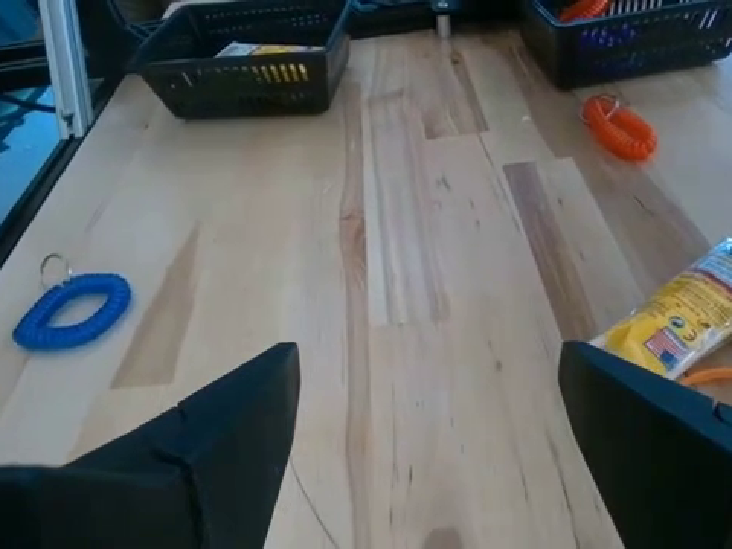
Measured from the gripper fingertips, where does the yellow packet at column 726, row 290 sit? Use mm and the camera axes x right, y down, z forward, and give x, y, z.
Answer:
129, -11, 97
